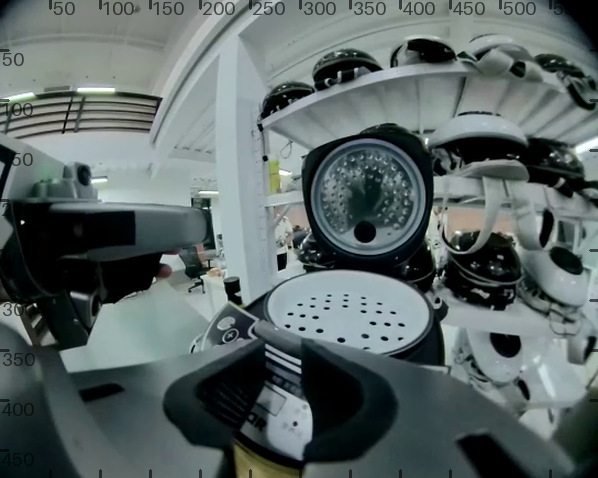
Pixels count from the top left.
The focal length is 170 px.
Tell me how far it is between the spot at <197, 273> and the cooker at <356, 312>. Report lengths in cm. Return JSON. {"estimate_cm": 359.1}
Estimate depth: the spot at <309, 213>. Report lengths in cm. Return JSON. {"estimate_cm": 39.0}
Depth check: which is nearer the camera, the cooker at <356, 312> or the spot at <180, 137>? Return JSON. {"estimate": "cooker at <356, 312>"}
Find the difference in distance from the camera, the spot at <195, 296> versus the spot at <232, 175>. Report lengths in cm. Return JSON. {"estimate_cm": 188.5}
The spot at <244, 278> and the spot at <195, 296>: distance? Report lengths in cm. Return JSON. {"estimate_cm": 262.5}
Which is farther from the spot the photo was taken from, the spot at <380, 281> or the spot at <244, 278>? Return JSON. {"estimate": "spot at <244, 278>"}
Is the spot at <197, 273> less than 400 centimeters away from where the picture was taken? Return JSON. {"estimate": true}
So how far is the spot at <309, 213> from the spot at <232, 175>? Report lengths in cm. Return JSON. {"estimate_cm": 61.0}
